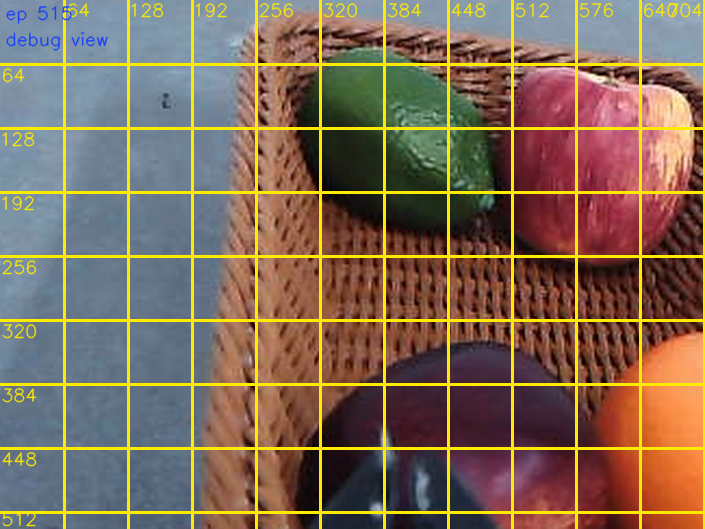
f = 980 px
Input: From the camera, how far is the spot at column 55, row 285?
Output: 33.5 cm
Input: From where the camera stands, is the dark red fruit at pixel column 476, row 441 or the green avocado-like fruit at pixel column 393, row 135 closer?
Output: the dark red fruit
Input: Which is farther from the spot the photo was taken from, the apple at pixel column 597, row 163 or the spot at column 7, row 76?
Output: the spot at column 7, row 76
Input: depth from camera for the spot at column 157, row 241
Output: 36.4 cm
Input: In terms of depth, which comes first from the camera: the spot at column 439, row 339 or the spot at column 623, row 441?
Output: the spot at column 623, row 441
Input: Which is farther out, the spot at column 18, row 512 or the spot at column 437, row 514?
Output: the spot at column 18, row 512
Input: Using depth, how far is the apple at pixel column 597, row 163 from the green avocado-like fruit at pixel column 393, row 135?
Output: 7.2 cm
